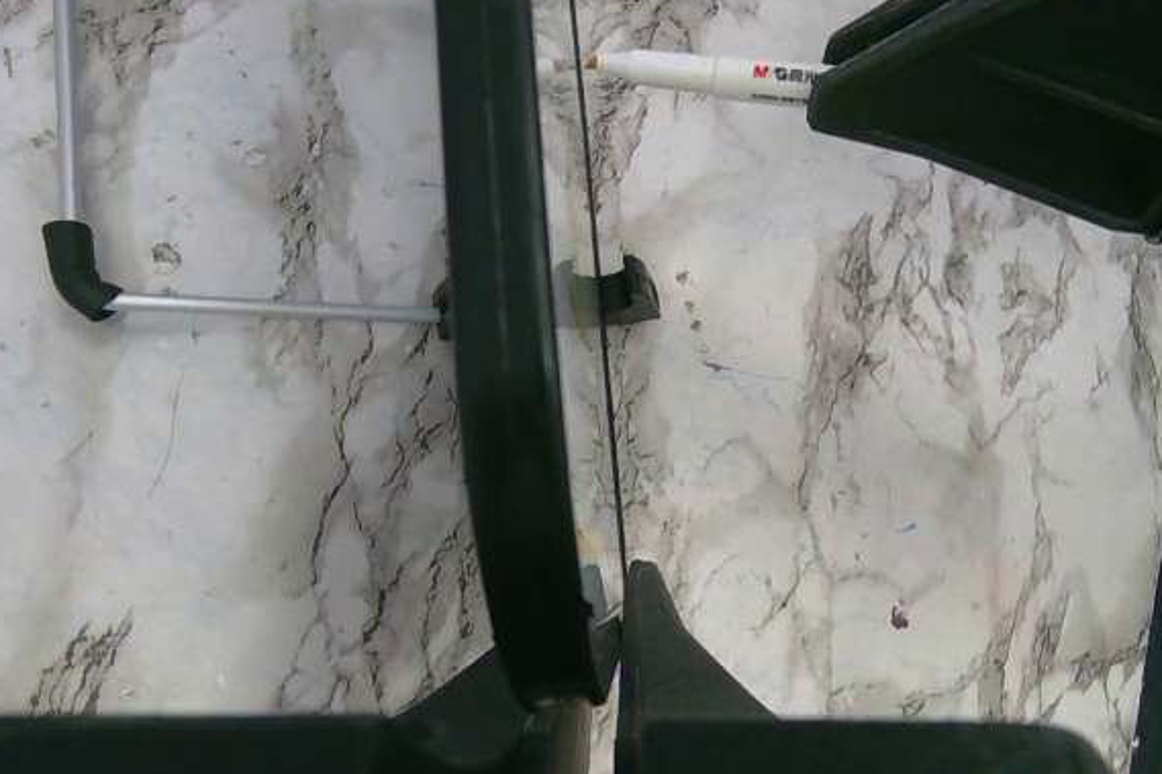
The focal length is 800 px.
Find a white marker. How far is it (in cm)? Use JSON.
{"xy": [744, 80], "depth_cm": 19.0}
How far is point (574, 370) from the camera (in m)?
0.27
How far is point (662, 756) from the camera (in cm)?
3.3
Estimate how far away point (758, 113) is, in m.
0.33
